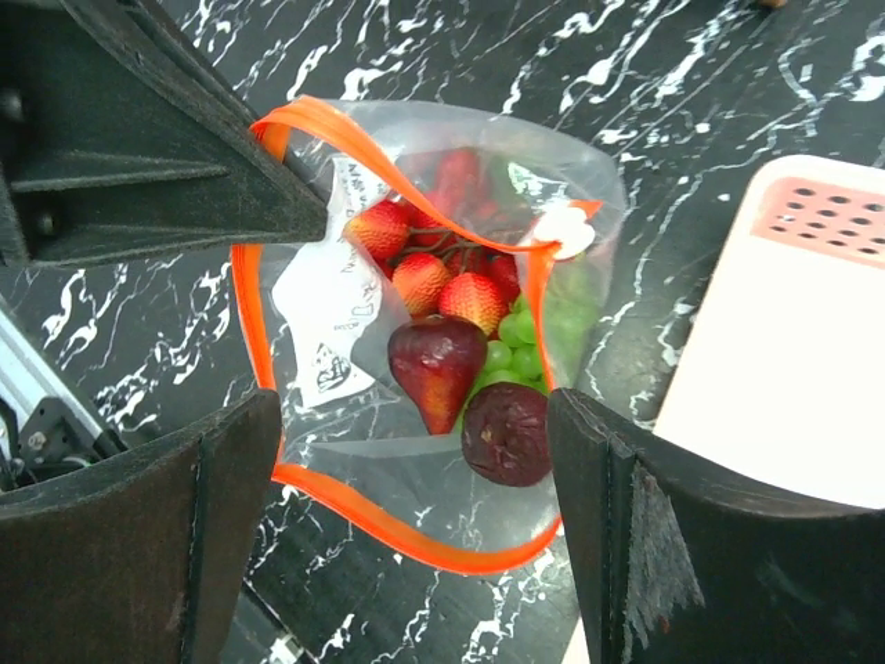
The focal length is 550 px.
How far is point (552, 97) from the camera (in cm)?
37.9
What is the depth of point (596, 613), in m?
0.108
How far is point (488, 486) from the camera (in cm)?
35.7
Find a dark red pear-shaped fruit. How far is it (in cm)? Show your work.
Pixel: (436, 365)
Edge pixels: (412, 401), (454, 317)
Size in the image = sqrt((454 - 412)^2 + (401 - 317)^2) = 94 px
Actual size ≈ 4.7 cm
Distance = focal length * actual size / size in the image = 550 * 4.7 / 94 = 27.5 cm
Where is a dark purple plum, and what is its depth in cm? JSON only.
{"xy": [505, 433], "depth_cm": 24.1}
